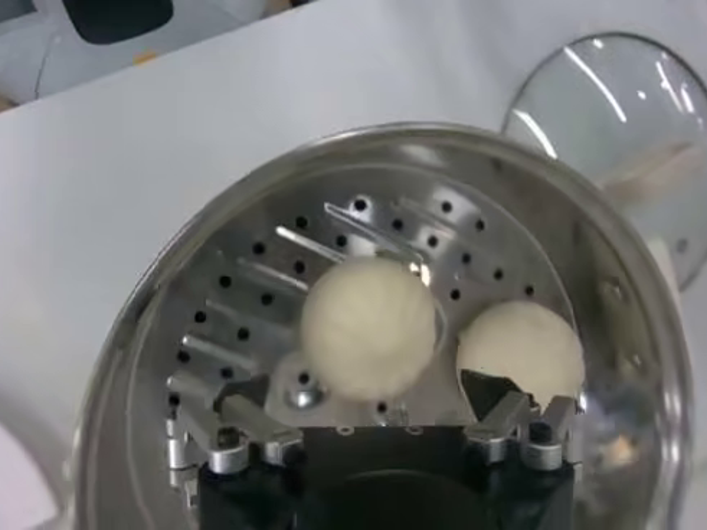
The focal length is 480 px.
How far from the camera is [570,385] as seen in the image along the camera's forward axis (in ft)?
0.875

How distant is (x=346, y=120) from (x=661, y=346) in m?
0.297

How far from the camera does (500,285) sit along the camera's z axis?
0.302 m

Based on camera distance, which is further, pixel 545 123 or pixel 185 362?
pixel 545 123

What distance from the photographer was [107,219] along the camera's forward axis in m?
0.375

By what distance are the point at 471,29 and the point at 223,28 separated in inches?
23.20

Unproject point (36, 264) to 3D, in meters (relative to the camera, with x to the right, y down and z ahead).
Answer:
(-0.247, -0.001, 0.362)

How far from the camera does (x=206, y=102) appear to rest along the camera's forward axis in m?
0.394

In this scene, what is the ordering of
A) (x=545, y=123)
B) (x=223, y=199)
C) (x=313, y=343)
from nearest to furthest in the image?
(x=223, y=199), (x=313, y=343), (x=545, y=123)

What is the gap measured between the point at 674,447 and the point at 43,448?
437 mm

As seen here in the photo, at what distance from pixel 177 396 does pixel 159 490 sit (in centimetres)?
4.9

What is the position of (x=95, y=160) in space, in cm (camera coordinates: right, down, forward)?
(-20.4, -8.3, 37.2)

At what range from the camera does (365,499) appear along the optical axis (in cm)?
12.9

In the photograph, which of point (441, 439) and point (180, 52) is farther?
point (180, 52)

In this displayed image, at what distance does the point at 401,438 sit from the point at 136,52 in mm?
886

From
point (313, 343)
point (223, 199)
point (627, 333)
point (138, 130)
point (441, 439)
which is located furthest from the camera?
point (138, 130)

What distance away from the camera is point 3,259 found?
356mm

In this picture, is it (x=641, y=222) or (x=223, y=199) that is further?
(x=641, y=222)

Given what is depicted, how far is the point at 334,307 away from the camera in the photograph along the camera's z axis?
0.780 ft

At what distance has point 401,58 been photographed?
0.437m

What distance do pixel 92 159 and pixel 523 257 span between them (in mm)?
331

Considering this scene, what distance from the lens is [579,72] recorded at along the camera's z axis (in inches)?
19.08

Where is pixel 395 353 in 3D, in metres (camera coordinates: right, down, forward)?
(0.021, 0.044, 0.236)
